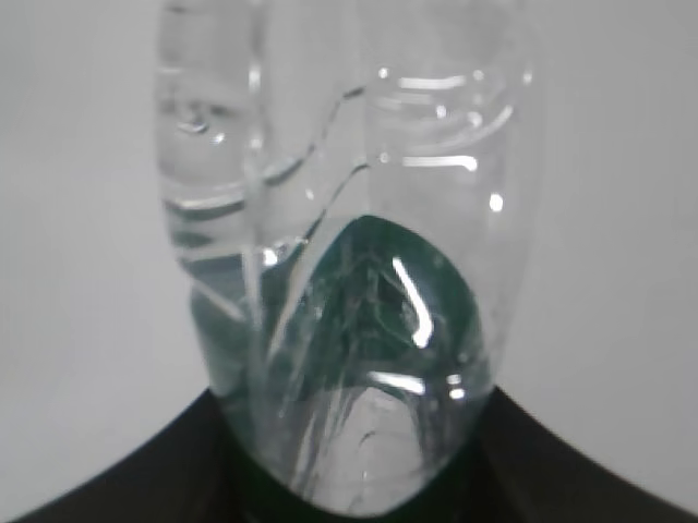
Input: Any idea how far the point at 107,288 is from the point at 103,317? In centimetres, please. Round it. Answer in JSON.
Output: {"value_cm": 2}
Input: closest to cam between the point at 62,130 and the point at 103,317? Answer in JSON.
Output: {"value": "point at 62,130"}
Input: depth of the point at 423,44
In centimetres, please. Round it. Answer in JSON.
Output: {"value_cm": 33}
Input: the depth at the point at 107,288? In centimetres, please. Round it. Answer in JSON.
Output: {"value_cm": 34}
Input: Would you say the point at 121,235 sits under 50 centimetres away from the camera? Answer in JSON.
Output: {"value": true}
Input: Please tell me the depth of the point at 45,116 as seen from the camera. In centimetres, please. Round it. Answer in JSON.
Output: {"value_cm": 28}
